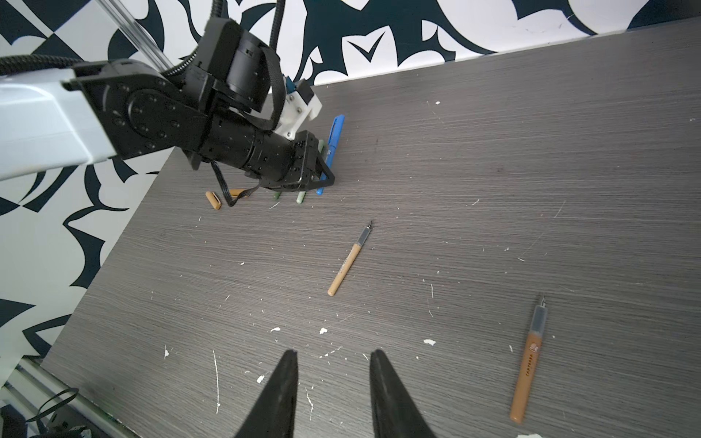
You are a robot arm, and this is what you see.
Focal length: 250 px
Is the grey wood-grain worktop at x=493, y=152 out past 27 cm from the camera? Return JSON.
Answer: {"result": true}
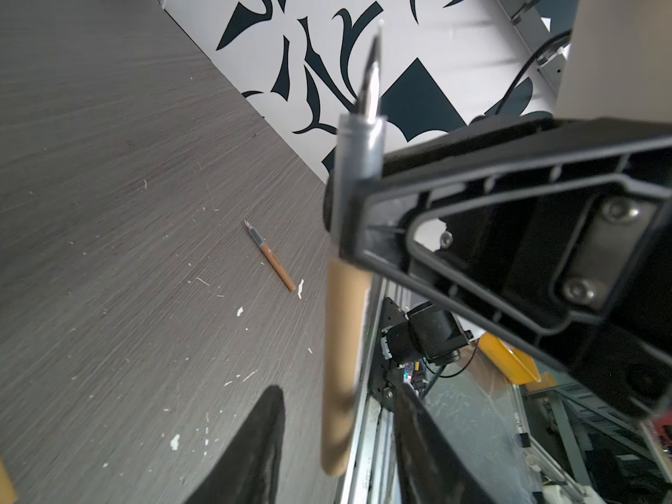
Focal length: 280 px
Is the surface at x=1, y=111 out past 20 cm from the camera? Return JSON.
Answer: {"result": true}
